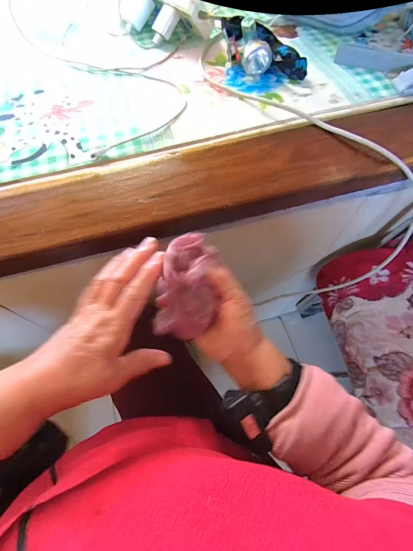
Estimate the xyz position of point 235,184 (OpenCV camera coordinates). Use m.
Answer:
(0.038, -0.121, 0.373)

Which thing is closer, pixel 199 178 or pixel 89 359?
pixel 89 359

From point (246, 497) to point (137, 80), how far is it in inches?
24.17

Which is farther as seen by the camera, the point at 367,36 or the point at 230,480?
the point at 367,36

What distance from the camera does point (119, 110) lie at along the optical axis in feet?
1.50

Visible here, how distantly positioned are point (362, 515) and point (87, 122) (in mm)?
561

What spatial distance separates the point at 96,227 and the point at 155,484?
273mm

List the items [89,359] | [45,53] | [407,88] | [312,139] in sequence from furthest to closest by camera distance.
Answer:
[45,53], [407,88], [312,139], [89,359]

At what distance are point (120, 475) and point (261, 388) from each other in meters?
0.16

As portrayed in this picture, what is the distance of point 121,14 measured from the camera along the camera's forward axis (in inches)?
22.56

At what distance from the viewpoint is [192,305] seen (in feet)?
0.97

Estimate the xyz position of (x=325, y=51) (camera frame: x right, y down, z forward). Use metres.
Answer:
(0.225, -0.421, 0.530)

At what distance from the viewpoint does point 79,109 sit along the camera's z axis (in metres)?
0.47

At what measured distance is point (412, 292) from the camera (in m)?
0.52

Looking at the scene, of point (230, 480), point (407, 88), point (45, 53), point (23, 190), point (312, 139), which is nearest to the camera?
point (230, 480)

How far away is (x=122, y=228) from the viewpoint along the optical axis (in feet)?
1.16

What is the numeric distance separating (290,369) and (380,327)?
28.1 cm

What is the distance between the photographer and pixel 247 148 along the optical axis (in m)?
0.40

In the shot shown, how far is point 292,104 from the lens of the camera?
449 millimetres

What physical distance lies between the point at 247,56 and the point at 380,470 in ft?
1.98

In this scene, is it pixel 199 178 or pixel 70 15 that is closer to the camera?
pixel 199 178

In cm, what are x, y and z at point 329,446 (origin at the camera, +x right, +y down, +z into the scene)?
(12.2, 17.1, 28.1)

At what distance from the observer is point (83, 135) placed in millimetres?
428
